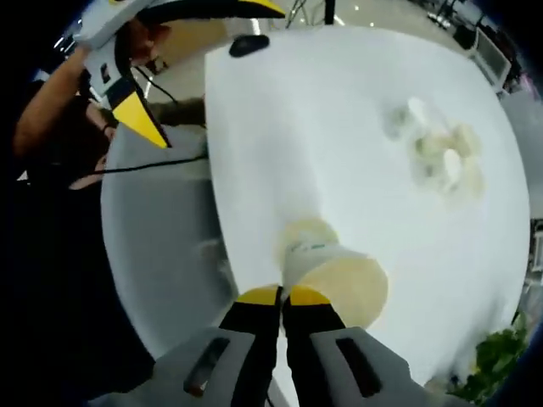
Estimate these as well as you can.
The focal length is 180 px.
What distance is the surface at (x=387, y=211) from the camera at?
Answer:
About 25.0 cm
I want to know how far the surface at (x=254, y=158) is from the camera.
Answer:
About 28.0 cm
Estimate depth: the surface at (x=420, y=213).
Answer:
About 24.2 cm
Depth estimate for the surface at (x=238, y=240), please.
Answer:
About 27.4 cm
